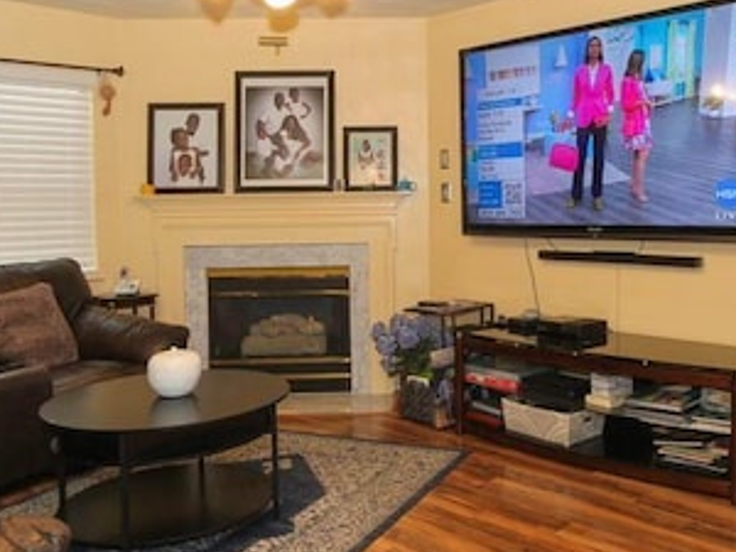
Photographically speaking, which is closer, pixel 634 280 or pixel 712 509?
pixel 712 509

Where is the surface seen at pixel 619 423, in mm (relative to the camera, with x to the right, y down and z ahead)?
(1182, 690, 3741)

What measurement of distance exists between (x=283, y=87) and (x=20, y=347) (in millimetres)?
2199

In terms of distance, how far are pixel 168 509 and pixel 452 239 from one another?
2561 mm

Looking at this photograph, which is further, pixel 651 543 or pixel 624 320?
pixel 624 320

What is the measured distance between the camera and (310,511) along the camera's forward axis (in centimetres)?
343

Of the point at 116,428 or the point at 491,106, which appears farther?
the point at 491,106

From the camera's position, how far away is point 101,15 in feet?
17.3

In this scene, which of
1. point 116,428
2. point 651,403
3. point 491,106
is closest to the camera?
point 116,428

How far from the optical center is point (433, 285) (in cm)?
536

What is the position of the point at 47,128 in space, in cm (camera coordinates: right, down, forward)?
(-190, -89, 518)

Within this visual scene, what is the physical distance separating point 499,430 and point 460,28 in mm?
2456

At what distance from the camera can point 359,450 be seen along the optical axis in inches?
168

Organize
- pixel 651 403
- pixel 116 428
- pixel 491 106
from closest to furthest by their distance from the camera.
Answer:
1. pixel 116 428
2. pixel 651 403
3. pixel 491 106

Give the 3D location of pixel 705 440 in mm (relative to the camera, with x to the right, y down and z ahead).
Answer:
(1474, 718, 3445)

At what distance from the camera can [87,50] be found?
5.26 metres

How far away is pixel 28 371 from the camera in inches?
147

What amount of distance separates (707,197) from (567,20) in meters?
1.33

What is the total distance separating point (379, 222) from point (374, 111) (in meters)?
0.71

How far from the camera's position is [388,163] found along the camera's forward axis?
5301mm

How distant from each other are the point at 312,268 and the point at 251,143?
89 centimetres

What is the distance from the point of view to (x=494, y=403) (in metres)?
4.43

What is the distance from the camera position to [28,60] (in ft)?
16.4
